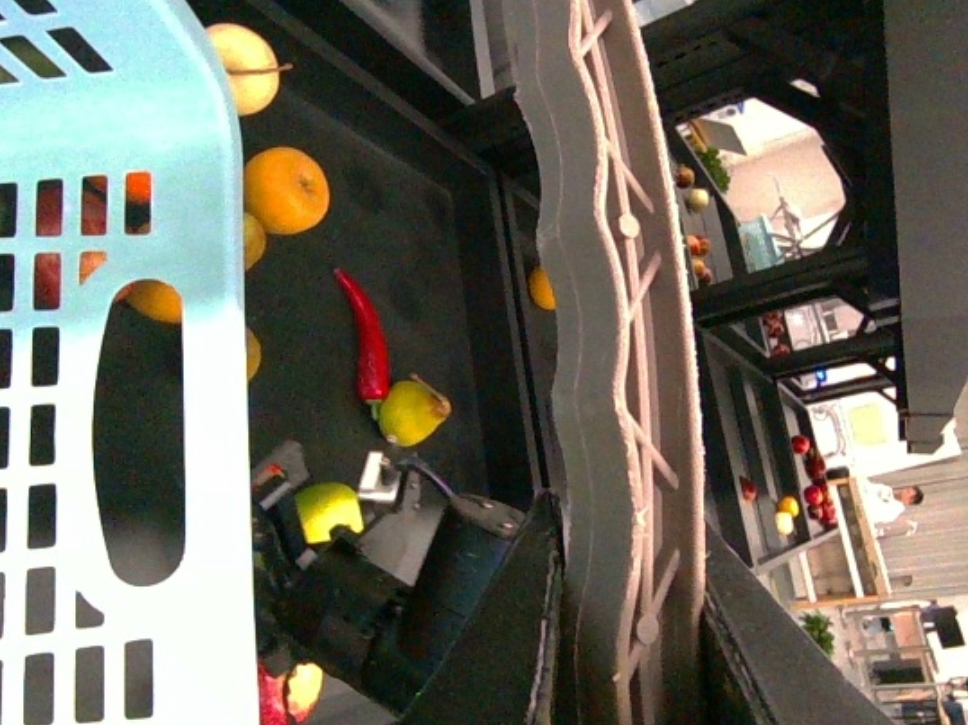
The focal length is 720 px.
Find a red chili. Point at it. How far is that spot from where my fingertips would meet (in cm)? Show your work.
Where the fingertips would meet: pixel (608, 514), depth ≈ 10.2 cm
Red chili: pixel (373, 384), depth ≈ 74.3 cm
Ahead = object depth − fingertip depth = 74.3 − 10.2 = 64.1 cm
Right of the fingertips ≈ -18.7 cm
Down from the fingertips ≈ 0.0 cm
Total distance = √(ahead² + right² + down²) = √(64.1² + (-18.7)² + 0.0²) = 66.8 cm
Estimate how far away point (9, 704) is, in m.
0.253
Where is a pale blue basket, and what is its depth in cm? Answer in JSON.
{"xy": [98, 76], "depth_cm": 24.2}
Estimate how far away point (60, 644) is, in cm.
24.6
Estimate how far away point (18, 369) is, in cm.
25.6
